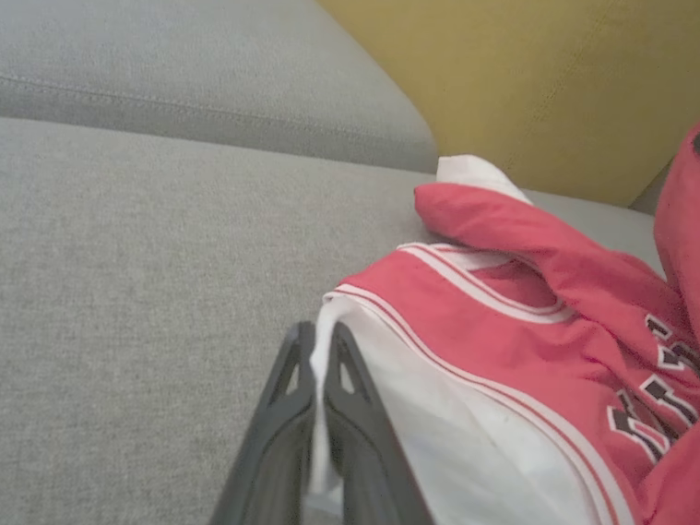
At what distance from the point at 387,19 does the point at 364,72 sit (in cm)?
23.9

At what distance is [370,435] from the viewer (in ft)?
0.235

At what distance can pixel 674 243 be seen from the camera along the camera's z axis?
0.233 meters

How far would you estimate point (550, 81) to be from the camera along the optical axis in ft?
1.779

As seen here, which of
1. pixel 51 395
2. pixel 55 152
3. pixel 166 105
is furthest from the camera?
pixel 166 105

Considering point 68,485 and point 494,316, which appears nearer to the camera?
point 68,485

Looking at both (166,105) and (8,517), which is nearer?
(8,517)

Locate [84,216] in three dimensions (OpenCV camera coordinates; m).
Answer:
(-0.126, -0.022, 0.207)

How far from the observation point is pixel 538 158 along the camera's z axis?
1.940 feet

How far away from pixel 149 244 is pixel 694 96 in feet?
2.223

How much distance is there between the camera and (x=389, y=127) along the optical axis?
56.4cm

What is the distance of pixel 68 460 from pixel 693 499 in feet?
0.721

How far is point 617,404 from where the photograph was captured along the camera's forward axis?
20.9 cm

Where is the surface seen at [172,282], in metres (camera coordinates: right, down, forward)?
(-0.077, 0.009, 0.191)

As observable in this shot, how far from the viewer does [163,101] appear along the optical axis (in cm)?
43.0

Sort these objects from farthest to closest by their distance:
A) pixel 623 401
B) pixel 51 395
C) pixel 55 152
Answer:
pixel 55 152 → pixel 623 401 → pixel 51 395

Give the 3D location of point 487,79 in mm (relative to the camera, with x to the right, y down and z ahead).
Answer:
(175, -233, 606)

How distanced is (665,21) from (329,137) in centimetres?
37.5

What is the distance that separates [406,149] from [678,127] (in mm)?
368

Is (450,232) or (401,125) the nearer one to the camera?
(450,232)

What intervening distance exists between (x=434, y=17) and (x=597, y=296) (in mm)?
597

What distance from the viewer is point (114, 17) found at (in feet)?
1.538

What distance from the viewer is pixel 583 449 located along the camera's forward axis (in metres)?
0.141
